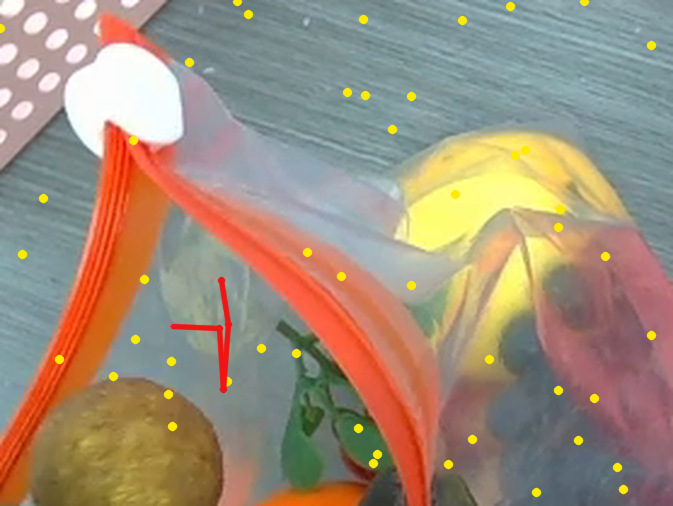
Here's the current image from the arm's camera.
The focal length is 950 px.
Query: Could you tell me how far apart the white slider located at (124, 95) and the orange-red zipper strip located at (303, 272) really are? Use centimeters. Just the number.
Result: 3.9
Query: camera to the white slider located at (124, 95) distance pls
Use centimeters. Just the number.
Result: 14.8
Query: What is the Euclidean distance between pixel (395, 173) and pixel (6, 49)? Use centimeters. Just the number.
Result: 13.9
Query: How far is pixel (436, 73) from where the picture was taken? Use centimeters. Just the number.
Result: 37.1
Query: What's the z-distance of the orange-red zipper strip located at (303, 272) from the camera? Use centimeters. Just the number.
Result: 13.5
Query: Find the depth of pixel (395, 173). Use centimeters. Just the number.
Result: 35.3
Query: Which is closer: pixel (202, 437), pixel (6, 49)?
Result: pixel (202, 437)
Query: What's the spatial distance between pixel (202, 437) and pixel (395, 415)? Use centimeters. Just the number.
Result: 3.5
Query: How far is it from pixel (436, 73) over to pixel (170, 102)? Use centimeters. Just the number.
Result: 23.4
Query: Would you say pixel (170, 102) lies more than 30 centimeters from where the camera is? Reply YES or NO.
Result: NO
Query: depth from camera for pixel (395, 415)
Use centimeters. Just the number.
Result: 12.8
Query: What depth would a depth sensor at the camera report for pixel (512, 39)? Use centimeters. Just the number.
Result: 36.6
